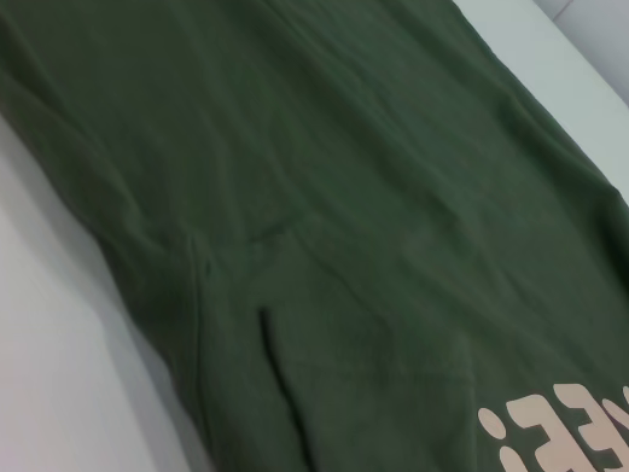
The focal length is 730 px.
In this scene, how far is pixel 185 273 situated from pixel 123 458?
2.21 inches

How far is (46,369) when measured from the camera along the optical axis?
0.628 ft

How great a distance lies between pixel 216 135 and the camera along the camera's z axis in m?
0.304

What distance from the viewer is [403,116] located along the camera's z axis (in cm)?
43.7

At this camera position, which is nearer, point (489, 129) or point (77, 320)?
point (77, 320)

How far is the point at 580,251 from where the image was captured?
0.459 m

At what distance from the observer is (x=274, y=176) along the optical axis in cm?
30.9

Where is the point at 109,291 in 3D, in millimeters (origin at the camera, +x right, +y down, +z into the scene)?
(-61, 17, 220)

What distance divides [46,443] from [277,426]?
0.196 ft

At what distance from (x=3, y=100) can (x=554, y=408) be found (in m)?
0.250

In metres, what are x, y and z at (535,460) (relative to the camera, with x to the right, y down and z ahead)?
(0.083, 0.085, 0.282)

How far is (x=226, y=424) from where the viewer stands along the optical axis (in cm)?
19.8

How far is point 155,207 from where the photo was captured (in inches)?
9.86

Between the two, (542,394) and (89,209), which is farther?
(542,394)

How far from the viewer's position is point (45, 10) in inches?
11.56

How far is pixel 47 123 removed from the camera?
24.8 cm

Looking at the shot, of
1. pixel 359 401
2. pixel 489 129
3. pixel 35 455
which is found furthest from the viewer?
pixel 489 129

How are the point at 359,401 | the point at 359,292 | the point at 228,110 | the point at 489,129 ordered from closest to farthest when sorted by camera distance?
the point at 359,401, the point at 359,292, the point at 228,110, the point at 489,129

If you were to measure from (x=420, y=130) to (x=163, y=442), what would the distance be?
28.7 cm

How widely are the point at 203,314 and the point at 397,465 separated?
0.078m

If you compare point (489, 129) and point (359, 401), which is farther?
point (489, 129)

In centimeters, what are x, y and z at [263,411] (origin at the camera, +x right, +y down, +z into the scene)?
(-1.4, 4.8, 20.5)

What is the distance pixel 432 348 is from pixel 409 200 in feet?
0.322
